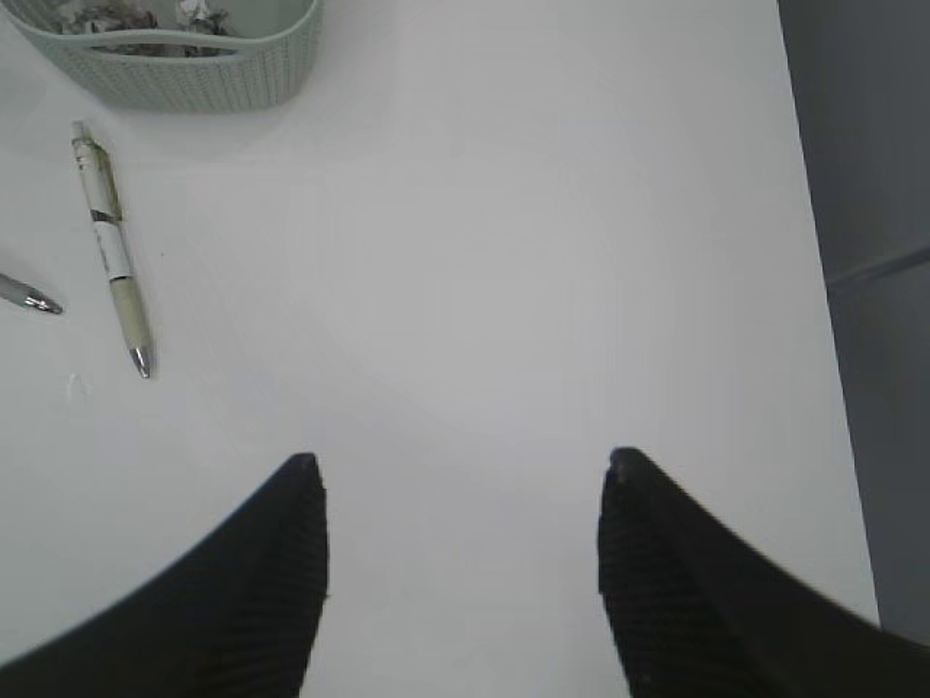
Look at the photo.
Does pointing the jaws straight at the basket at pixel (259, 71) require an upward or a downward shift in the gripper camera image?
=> Up, toward the basket.
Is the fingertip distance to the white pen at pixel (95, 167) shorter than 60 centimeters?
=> Yes.
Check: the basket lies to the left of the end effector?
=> Yes.
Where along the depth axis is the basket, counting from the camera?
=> Close to 36.7 centimeters.
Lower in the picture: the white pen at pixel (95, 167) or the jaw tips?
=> In the picture, the jaw tips appear lower than the white pen at pixel (95, 167).
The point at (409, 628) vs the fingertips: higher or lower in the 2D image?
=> In the 2D image, the point at (409, 628) appears lower than the fingertips.
